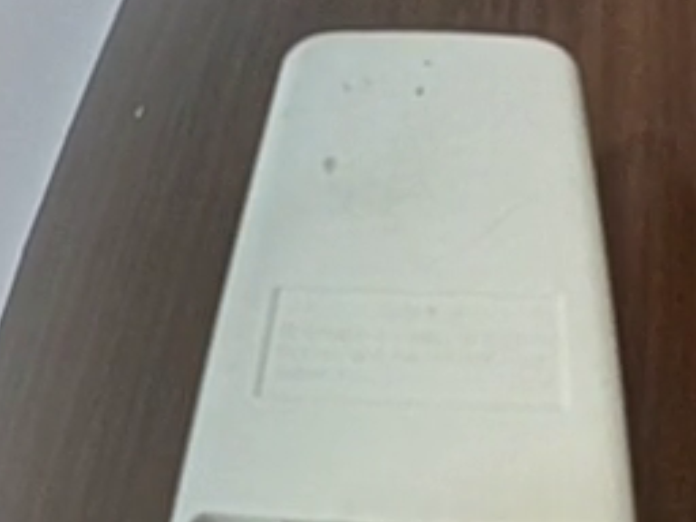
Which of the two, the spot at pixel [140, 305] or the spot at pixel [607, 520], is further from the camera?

The spot at pixel [140, 305].

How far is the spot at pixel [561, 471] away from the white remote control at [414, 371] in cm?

2.2 cm.

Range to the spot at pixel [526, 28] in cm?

22.4 cm.

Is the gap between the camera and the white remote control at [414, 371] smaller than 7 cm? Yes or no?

No.

